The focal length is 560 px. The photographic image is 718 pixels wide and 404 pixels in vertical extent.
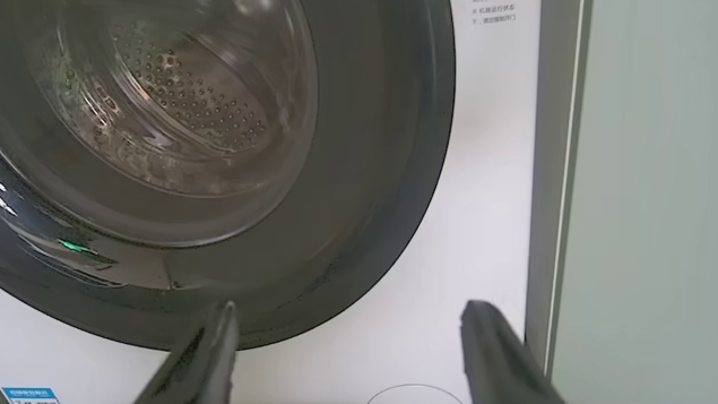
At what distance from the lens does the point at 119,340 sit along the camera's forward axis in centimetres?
51.0

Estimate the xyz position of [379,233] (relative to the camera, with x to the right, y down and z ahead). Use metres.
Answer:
(0.014, 0.025, 0.429)

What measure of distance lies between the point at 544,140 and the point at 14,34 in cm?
42.0

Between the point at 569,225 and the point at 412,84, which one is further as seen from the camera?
the point at 569,225

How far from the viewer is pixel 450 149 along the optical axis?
0.433 metres

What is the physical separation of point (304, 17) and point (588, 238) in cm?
29.1

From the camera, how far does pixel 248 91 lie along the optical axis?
432 mm

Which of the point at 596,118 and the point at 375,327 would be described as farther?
the point at 375,327

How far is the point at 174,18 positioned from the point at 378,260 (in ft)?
0.779

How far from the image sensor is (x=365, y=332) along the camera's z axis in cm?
53.0

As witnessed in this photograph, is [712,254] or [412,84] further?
[712,254]

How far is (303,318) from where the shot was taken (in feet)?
1.556

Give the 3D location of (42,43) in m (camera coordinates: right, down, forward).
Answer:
(-0.250, -0.125, 0.432)

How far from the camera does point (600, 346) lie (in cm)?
52.9

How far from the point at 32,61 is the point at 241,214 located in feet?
0.674

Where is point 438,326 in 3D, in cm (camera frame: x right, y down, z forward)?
(7.2, 11.6, 51.8)

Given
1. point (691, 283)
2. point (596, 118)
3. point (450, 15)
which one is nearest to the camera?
point (450, 15)

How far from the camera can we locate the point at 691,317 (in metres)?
0.505

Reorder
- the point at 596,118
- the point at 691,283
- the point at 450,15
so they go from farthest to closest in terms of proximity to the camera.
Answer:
the point at 691,283 → the point at 596,118 → the point at 450,15

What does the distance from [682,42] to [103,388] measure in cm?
64.3

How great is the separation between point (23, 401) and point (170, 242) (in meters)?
0.342

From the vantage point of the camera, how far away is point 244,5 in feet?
1.306

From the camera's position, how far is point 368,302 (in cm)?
51.1
